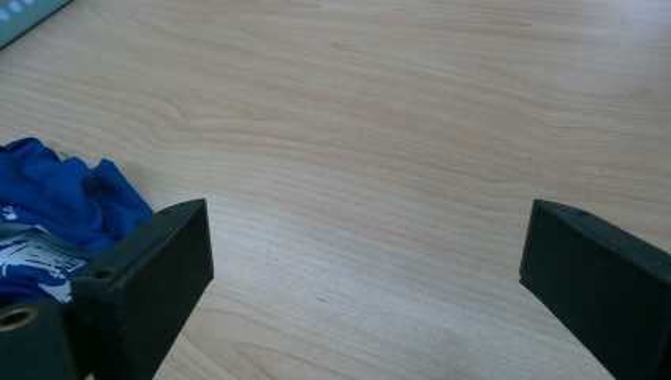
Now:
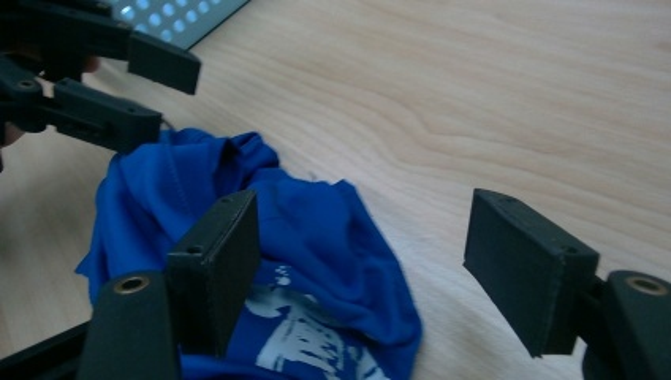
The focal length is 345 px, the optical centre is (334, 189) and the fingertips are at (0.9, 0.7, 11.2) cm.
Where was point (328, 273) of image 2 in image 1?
[64, 213]
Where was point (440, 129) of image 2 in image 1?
[193, 114]
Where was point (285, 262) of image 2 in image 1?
[13, 205]
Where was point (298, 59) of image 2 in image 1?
[83, 75]
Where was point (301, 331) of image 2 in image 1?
[33, 251]
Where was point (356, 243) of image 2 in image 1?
[107, 199]
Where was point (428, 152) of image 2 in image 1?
[182, 132]
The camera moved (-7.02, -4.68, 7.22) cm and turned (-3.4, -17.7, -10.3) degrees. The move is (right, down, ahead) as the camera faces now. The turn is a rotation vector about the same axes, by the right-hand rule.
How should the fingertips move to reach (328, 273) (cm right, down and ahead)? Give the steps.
Same point in image 1: (64, 213)
Lens distortion: small
Corrected for the turn = (64, 213) rotated by (3.4, 17.7, 10.3) degrees = (207, 158)
Disparity in x = 207 - 328 = -121 px
Pixels from centre = 207 - 334 = -127 px
Depth = (focal length × move right - pixels from centre × move ahead) / disparity = (345 × (-7.02) - (-127) × 7.22) / (-121) = (-2421.9 - (-916.94)) / (-121) = -1504.96 / (-121) = 12.4 cm
Right of the camera = (x - centre x) × depth / focal length = (328 - 334) × 12.4 / 345 = -0.2 cm
Down from the camera = (y - centre y) × depth / focal length = (273 - 189) × 12.4 / 345 = 3.0 cm
From the fingertips = (right, down, depth) - fingertips = (-0.2, 3.0, 12.4) - (0.9, 0.7, 11.2) = (-1.1, 2.3, 1.2) cm
Between the fingers? no
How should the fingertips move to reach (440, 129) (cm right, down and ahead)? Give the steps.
Same point in image 1: (193, 114)
Lens distortion: small
Corrected for the turn = (193, 114) rotated by (3.4, 17.7, 10.3) degrees = (321, 84)
Disparity in x = 321 - 440 = -119 px
Pixels from centre = 321 - 334 = -13 px
Depth = (focal length × move right - pixels from centre × move ahead) / disparity = (345 × (-7.02) - (-13) × 7.22) / (-119) = (-2421.9 - (-93.86)) / (-119) = -2328.04 / (-119) = 19.6 cm
Right of the camera = (x - centre x) × depth / focal length = (440 - 334) × 19.6 / 345 = 6.0 cm
Down from the camera = (y - centre y) × depth / focal length = (129 - 189) × 19.6 / 345 = -3.4 cm
From the fingertips = (right, down, depth) - fingertips = (6.0, -3.4, 19.6) - (0.9, 0.7, 11.2) = (5.1, -4.1, 8.4) cm
Between the fingers? no
